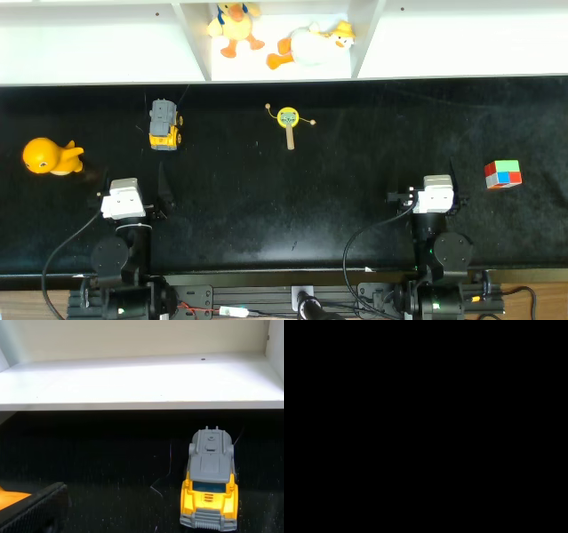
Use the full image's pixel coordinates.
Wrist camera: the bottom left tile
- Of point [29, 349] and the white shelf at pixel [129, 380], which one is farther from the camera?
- Point [29, 349].
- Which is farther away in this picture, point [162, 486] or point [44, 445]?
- Point [44, 445].
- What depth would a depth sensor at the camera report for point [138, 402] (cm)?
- 31.3 cm.
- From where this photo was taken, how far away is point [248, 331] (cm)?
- 40.3 cm.
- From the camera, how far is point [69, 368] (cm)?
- 47.0 cm.
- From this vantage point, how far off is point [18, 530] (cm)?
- 7.3 cm.
